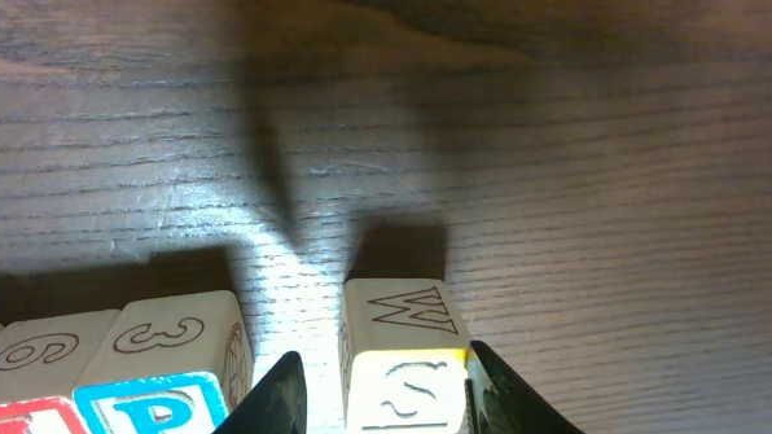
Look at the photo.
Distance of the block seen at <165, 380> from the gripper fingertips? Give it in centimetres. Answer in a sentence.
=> Right now, the block seen at <165, 380> is 5 centimetres from the gripper tips.
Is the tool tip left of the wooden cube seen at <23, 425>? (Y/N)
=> N
